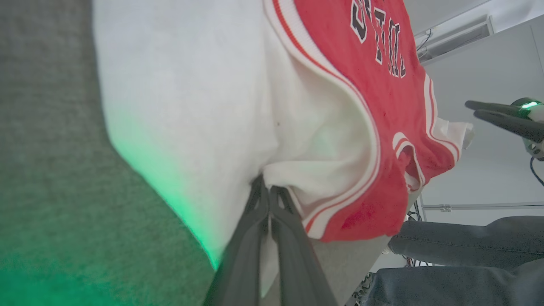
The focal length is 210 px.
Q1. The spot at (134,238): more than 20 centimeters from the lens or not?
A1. no

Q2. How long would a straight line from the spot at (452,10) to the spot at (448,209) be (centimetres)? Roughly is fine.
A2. 114 centimeters

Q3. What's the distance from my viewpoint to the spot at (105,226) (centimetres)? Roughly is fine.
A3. 6 centimeters

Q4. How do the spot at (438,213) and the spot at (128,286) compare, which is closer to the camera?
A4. the spot at (128,286)

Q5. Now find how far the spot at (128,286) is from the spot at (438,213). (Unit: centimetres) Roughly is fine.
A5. 171 centimeters

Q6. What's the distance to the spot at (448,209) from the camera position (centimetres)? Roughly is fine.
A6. 126 centimeters

